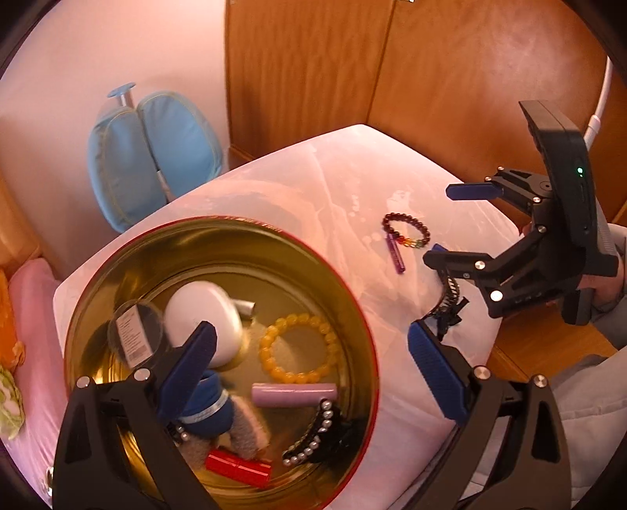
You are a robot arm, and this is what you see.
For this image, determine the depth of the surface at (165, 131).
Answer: 0.544 m.
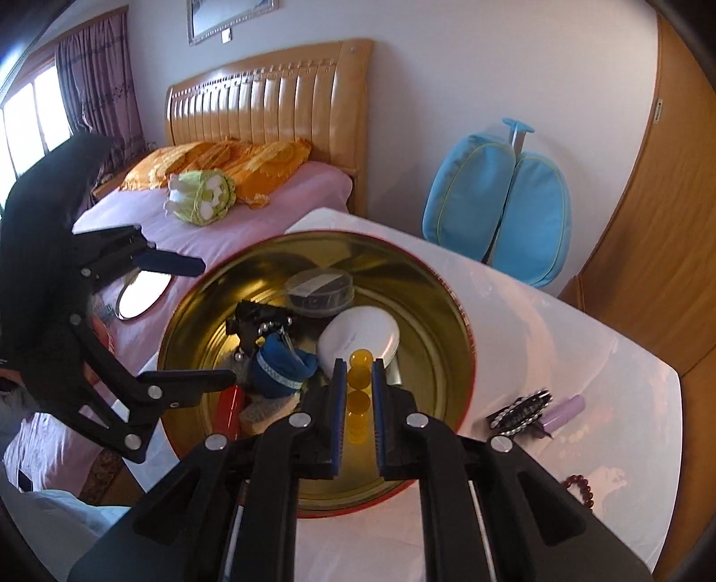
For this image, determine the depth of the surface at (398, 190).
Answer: 1.189 m.
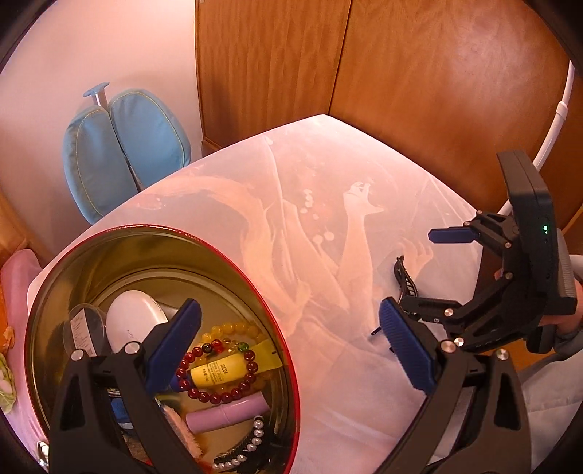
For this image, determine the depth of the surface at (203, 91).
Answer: 0.855 m.
